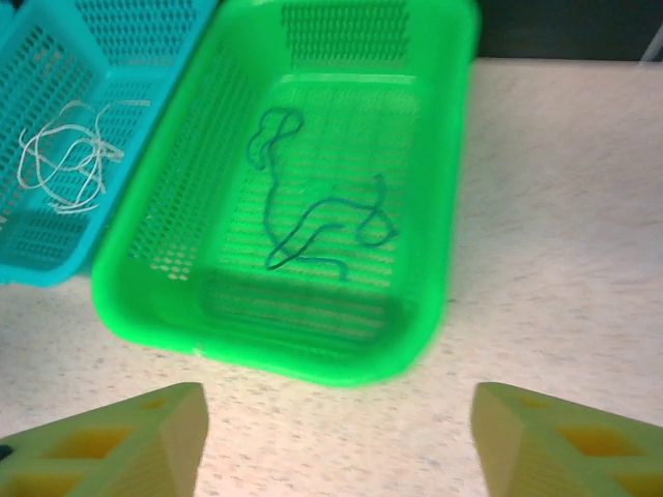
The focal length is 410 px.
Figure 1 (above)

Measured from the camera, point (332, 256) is three hundred eighty-one millimetres away.
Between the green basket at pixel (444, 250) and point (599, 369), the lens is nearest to the green basket at pixel (444, 250).
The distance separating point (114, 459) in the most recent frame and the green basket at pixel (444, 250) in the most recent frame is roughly two hundred thirty-three millimetres.
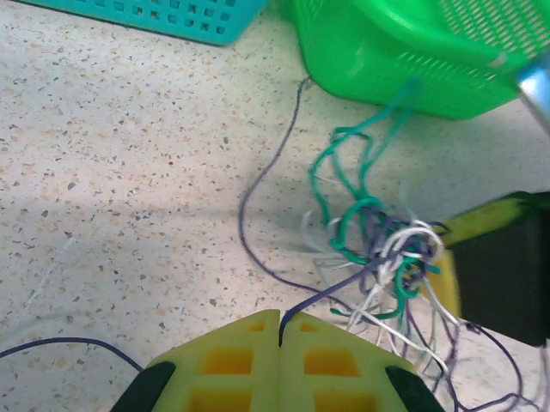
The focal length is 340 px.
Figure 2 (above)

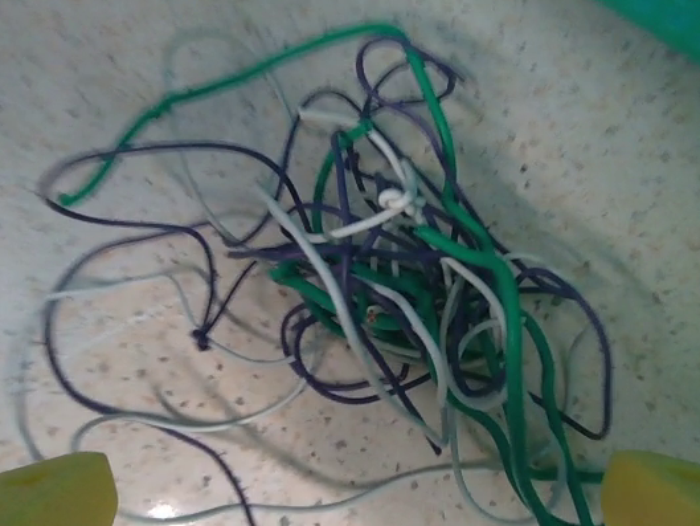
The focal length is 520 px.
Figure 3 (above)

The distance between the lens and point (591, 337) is one hundred forty-seven millimetres.
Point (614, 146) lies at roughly one hundred fifty-nine millimetres from the camera.
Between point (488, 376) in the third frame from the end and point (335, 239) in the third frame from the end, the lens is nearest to point (488, 376) in the third frame from the end.
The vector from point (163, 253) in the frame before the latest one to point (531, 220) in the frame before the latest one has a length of one hundred seventy millimetres.
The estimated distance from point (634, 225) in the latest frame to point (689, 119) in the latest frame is thirty-seven millimetres.
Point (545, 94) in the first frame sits four hundred sixteen millimetres from the camera.
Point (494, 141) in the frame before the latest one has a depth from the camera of three hundred fifty-five millimetres.
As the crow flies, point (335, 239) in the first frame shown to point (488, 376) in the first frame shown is one hundred seventy-seven millimetres.
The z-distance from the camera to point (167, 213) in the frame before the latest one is one hundred eighty-eight millimetres.
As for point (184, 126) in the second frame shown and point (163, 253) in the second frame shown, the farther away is point (184, 126) in the second frame shown.
